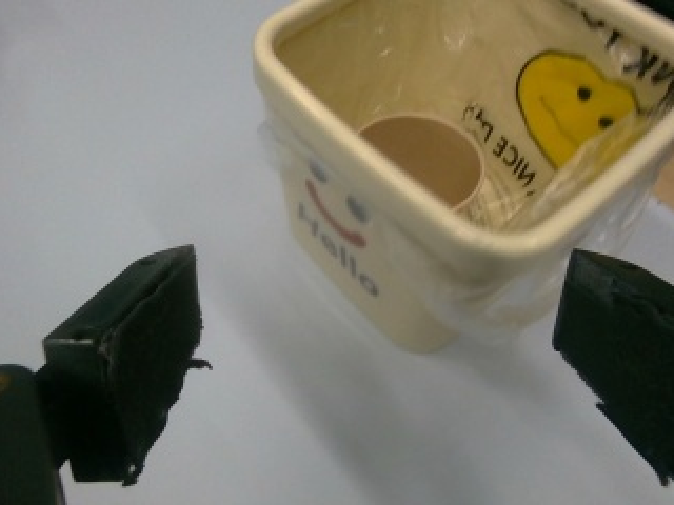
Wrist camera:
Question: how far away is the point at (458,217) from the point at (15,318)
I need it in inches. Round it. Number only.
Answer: 11

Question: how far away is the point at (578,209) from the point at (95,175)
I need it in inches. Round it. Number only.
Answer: 13

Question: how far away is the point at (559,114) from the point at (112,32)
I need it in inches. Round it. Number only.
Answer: 15

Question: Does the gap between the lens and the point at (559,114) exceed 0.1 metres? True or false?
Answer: true

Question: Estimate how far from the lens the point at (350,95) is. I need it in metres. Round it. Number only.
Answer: 0.27

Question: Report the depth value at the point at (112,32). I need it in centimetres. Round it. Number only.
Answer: 41

